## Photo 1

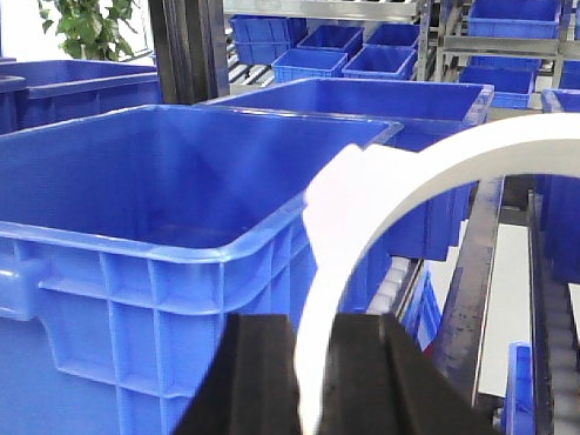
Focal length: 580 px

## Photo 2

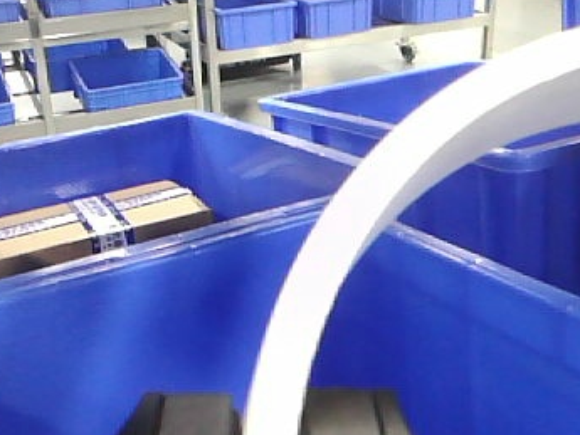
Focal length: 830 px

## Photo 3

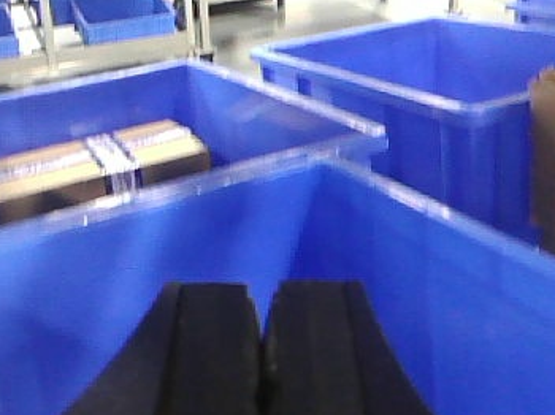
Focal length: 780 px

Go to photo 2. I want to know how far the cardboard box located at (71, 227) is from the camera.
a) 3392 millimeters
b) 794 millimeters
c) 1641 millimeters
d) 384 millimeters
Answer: b
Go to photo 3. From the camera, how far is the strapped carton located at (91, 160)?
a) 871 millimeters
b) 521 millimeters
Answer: a
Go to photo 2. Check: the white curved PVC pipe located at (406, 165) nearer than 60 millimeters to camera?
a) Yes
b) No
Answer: b
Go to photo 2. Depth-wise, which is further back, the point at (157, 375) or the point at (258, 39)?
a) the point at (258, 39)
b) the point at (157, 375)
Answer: a
